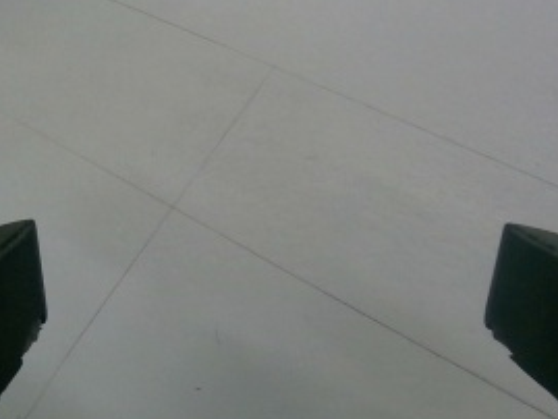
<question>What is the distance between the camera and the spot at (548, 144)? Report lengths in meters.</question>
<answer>Maybe 0.222 meters.</answer>
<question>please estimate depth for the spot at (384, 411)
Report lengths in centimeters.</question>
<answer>About 17.1 centimeters.</answer>
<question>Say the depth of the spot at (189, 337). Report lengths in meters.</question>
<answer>Estimated at 0.178 meters.</answer>
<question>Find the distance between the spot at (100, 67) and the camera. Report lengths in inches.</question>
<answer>About 9.1 inches from the camera.</answer>
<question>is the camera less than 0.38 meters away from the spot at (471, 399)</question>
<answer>yes</answer>
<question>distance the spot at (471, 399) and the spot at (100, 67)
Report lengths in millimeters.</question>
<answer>Straight line: 228 millimeters.</answer>
